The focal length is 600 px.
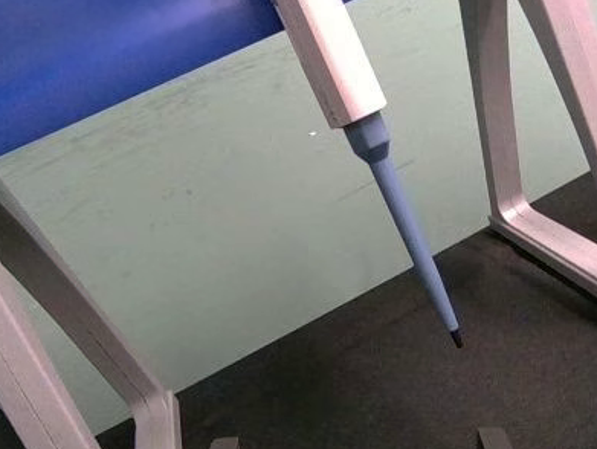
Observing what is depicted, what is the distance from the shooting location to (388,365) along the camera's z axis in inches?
14.23

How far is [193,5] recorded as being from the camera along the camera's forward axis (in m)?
0.254

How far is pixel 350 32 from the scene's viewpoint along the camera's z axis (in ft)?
0.774

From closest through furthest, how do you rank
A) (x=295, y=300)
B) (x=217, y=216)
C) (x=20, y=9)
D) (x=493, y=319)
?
(x=20, y=9), (x=493, y=319), (x=217, y=216), (x=295, y=300)

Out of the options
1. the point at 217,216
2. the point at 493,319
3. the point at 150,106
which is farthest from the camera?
the point at 217,216

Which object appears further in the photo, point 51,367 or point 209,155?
point 209,155

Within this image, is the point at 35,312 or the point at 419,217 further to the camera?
the point at 419,217

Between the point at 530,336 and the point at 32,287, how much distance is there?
275 mm

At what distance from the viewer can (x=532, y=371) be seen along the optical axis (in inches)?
12.15

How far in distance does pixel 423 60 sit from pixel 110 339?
0.512m

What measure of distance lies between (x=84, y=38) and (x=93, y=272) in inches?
18.66

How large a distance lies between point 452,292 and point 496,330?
55mm

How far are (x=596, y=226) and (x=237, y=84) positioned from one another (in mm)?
417

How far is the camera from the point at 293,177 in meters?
0.715

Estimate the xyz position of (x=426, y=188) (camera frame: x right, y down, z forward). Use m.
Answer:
(0.165, -0.046, 0.766)

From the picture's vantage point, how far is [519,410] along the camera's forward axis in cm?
29.0

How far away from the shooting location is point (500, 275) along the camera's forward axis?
390mm

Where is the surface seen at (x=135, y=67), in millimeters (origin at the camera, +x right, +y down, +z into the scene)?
(-68, -66, 257)

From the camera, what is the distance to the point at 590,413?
273mm

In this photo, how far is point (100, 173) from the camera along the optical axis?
65.6 centimetres

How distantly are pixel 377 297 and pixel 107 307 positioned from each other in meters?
0.385

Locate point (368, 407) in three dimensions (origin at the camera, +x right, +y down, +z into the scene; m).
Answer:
(0.040, 0.103, 0.339)

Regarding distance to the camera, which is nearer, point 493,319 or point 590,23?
point 590,23
